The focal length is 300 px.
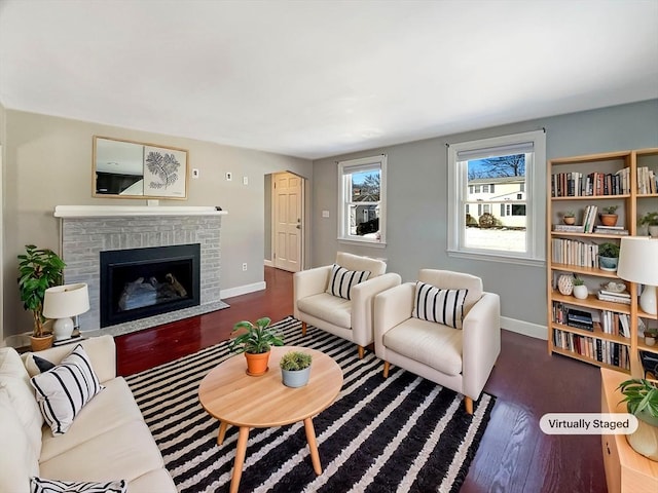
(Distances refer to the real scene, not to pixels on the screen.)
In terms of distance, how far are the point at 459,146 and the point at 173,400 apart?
12.9 ft

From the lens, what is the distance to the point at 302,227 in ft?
19.4

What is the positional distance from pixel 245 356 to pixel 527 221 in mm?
3227

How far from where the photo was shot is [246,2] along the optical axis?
148 centimetres

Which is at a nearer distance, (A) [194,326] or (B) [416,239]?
(A) [194,326]

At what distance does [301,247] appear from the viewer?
6.01 metres

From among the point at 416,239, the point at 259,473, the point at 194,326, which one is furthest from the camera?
the point at 416,239

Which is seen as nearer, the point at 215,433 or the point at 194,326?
the point at 215,433

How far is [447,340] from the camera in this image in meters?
2.26

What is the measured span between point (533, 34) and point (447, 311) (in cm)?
191

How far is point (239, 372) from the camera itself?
182 centimetres

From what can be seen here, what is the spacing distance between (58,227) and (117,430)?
2.93m

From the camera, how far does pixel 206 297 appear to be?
4.39m

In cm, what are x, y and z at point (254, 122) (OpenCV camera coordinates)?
(-83, -138, 338)

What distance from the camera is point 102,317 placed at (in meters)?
3.50

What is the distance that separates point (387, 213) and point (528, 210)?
1838mm

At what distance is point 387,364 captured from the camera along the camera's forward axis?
2504mm

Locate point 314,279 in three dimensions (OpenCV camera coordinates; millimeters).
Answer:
(-166, 371, 3385)

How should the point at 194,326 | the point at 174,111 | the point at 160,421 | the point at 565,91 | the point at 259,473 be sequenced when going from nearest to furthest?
the point at 259,473 → the point at 160,421 → the point at 565,91 → the point at 174,111 → the point at 194,326

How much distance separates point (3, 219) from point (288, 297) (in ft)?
10.9

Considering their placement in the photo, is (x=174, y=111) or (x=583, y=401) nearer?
(x=583, y=401)

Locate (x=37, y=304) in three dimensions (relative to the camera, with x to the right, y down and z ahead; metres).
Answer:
(-2.63, 0.52, 2.75)

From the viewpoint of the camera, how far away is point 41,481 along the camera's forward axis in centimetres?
99
